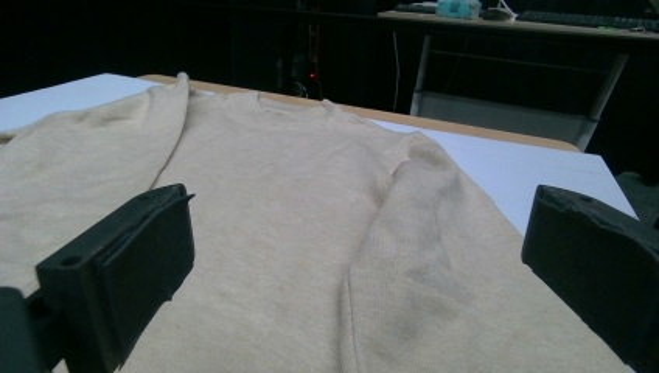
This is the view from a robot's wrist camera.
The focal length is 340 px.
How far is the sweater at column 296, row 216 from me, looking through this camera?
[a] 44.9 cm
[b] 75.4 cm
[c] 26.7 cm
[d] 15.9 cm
c
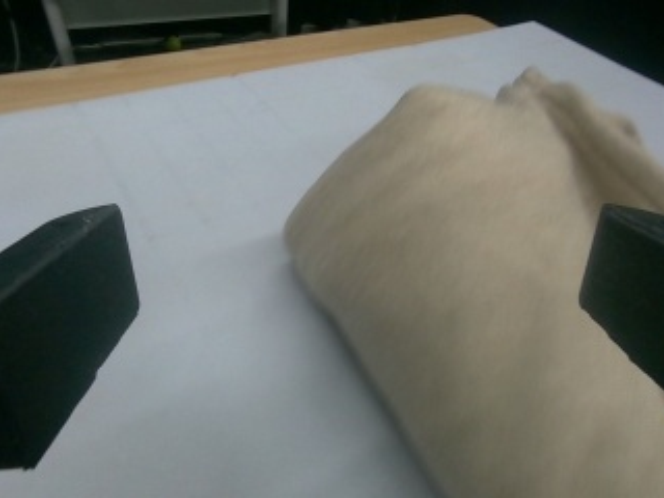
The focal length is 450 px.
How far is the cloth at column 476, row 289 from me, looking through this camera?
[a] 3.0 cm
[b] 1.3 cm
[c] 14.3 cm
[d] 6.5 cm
c
